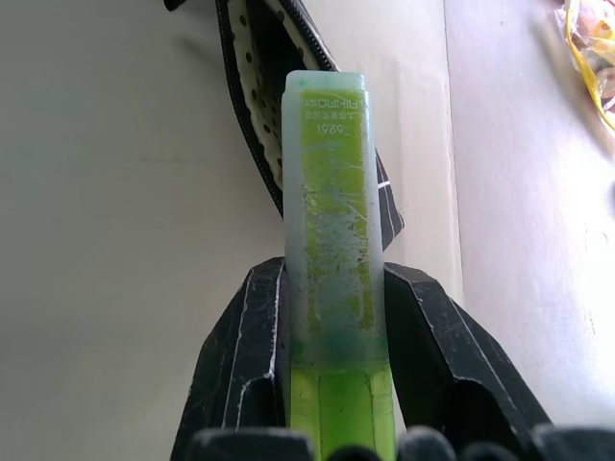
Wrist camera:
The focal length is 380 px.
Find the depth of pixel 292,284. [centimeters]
8.9 centimeters.
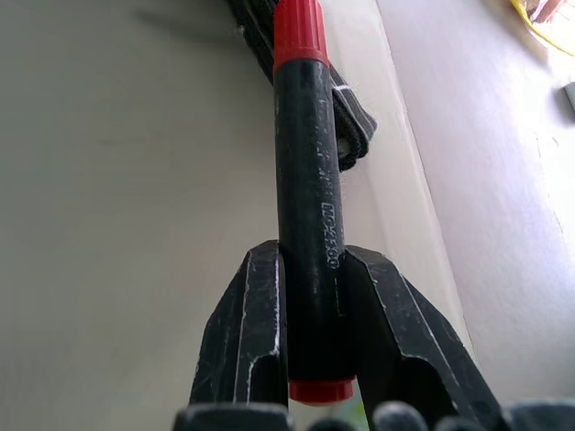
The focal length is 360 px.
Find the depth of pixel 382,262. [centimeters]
8.0 centimeters.
